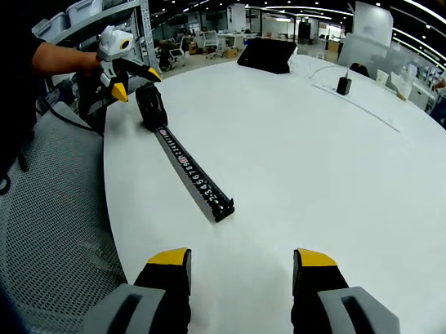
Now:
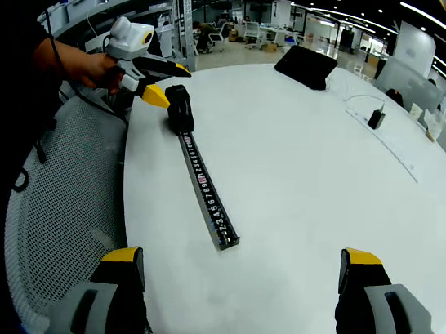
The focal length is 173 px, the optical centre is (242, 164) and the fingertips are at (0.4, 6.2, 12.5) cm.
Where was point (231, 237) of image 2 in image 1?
[224, 204]
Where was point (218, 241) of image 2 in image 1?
[211, 212]
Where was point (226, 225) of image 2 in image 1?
[216, 194]
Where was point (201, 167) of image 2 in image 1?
[180, 150]
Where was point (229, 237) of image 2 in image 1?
[222, 204]
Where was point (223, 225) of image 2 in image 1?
[213, 195]
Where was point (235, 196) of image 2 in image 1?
[221, 173]
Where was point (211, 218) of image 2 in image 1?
[199, 191]
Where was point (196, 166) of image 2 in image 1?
[175, 150]
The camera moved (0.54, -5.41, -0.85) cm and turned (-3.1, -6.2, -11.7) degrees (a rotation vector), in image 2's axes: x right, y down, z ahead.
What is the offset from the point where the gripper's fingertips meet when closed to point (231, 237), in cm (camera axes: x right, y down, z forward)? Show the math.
Same point in image 1: (224, 204)
Lens distortion: too large to triangulate
Depth by eye ≈ 18.6 cm
Right of the camera ≈ -1.3 cm
Down from the camera ≈ 8.4 cm
From the fingertips = (right, down, depth) − fingertips = (-1.3, 8.4, 18.6) − (0.4, 6.2, 12.5) = (-1.7, 2.2, 6.1) cm
Between the fingers? no
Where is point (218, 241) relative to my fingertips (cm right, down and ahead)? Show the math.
Same point in image 1: (211, 212)
Lens distortion: too large to triangulate
Depth by eye ≈ 18.5 cm
Right of the camera ≈ -2.7 cm
Down from the camera ≈ 8.9 cm
From the fingertips = (right, down, depth) − fingertips = (-2.7, 8.9, 18.5) − (0.4, 6.2, 12.5) = (-3.1, 2.7, 6.0) cm
Between the fingers? no
